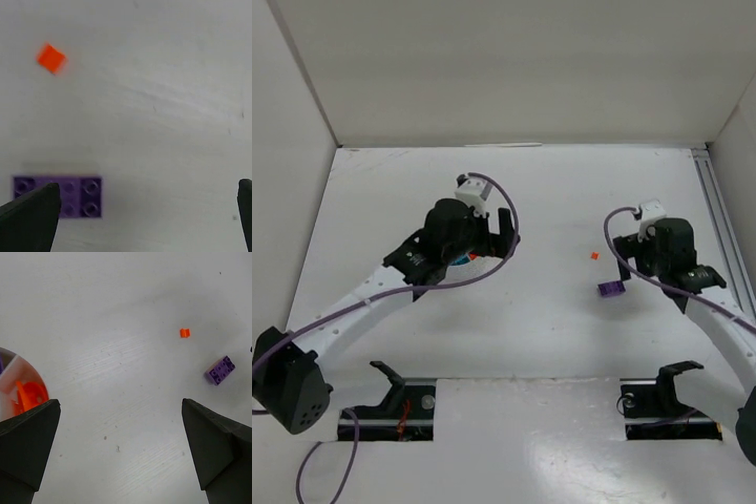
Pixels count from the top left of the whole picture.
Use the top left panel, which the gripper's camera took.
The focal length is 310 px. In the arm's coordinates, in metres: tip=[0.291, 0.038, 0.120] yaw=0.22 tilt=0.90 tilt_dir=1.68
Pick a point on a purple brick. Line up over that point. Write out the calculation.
Purple brick: pixel (73, 195)
Going straight down, the gripper lands at: (136, 173)
Gap right in the image ≈ -0.046 m
Gap up in the image ≈ -0.013 m
Image right, in the arm's axes = (cos(yaw), sin(yaw)) = (cos(0.22), sin(0.22)) = (0.976, 0.218)
Image up, in the arm's axes = (-sin(yaw), cos(yaw)) = (-0.218, 0.976)
Move = gap right × image right + gap up × image up = -0.046 × (0.976, 0.218) + (-0.013) × (-0.218, 0.976) = (-0.042, -0.023) m
Goal = tip + move = (0.291, 0.038) + (-0.042, -0.023) = (0.249, 0.015) m
Length of the move = √((-0.042)² + (-0.023)²) = 0.048 m
Lined up before the move (within 0.02 m)? 0.048 ≥ 0.02, so no
